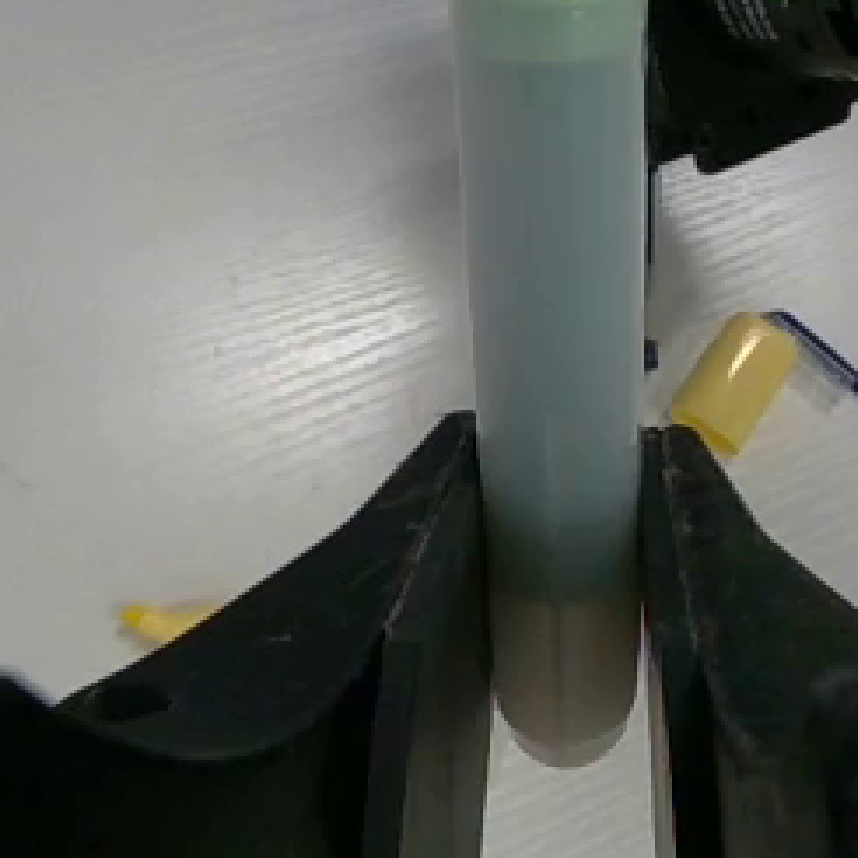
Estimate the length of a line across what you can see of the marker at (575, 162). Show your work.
Physical span ≈ 1.4 cm
Edges: (464, 162), (646, 162)
Span in the image = 646 − 464 = 182 px
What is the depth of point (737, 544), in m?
0.10
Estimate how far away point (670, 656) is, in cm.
8.5
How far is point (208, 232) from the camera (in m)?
0.39
